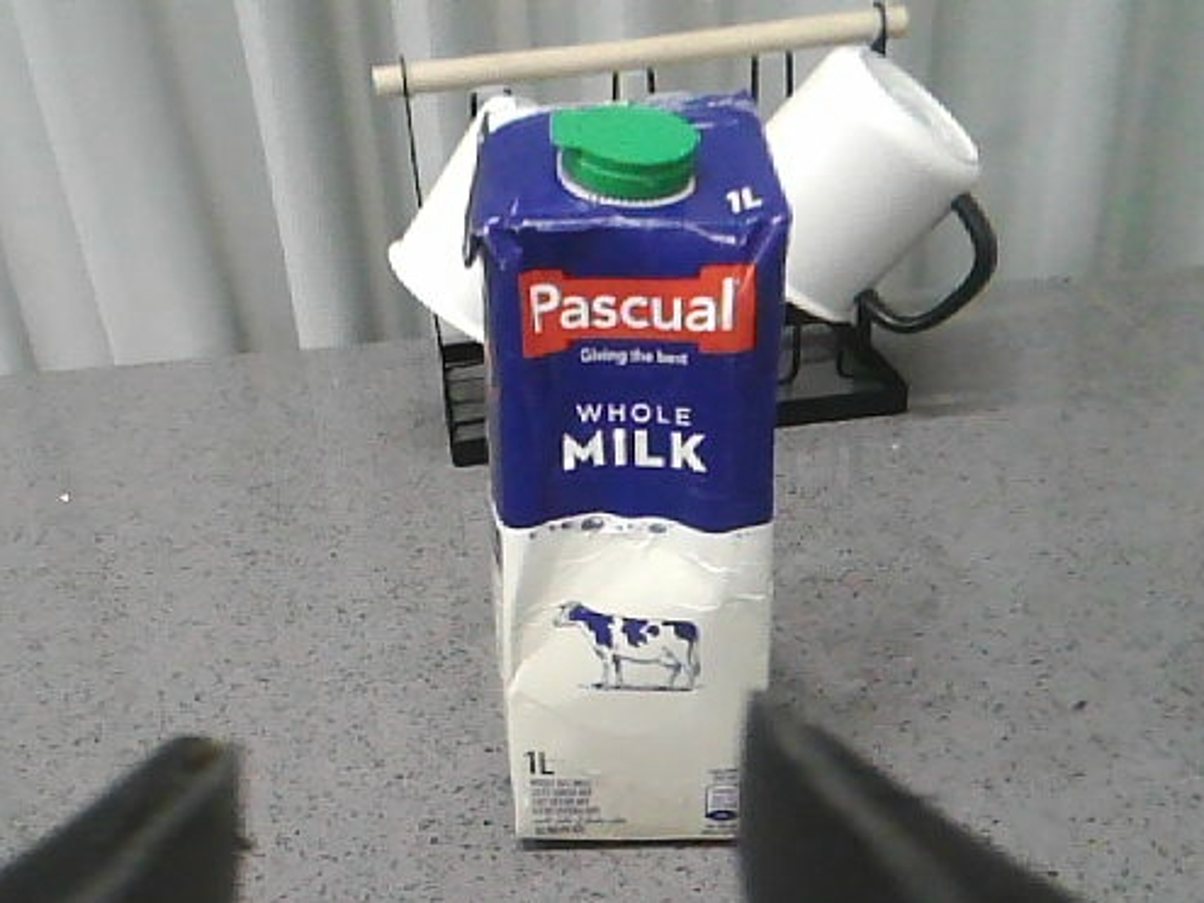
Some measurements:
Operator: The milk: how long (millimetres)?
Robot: About 202 mm
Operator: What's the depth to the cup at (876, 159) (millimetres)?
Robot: About 488 mm
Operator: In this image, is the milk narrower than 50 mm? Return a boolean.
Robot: False
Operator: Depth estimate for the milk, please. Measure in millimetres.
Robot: About 275 mm
